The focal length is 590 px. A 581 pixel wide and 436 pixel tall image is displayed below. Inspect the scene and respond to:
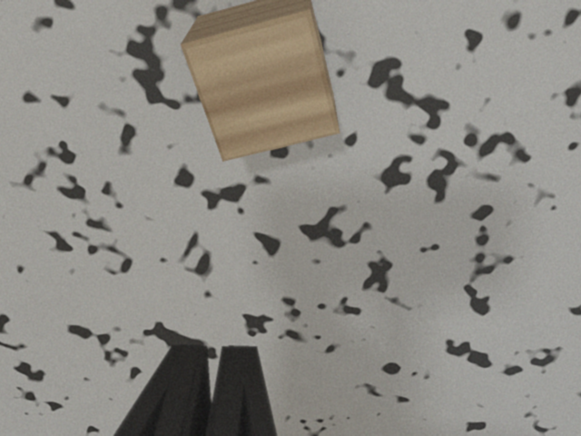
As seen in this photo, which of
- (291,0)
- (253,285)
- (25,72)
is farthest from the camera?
(253,285)

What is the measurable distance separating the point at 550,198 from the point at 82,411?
0.18 m

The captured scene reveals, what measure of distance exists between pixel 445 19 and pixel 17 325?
16.3cm

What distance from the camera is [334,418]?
221mm

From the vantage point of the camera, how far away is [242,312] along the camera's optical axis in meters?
0.20

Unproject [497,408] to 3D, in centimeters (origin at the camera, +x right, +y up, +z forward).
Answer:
(7.7, -7.0, 21.8)

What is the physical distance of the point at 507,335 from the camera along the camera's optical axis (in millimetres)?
199

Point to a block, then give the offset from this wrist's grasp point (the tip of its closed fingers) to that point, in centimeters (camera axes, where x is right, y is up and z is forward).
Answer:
[261, 76], offset (0.4, 5.3, 4.7)

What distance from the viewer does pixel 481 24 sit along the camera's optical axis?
14.6cm

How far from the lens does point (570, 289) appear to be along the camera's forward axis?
0.620ft

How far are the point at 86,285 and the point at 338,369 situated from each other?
90 mm

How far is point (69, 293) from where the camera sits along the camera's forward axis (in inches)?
7.53

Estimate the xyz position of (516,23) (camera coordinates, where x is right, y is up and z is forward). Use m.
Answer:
(0.056, 0.048, 0.146)

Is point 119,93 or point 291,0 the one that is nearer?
point 291,0

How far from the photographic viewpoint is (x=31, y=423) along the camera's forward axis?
0.22m

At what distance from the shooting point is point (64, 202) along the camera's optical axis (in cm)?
17.4

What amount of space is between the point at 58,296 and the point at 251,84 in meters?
0.11
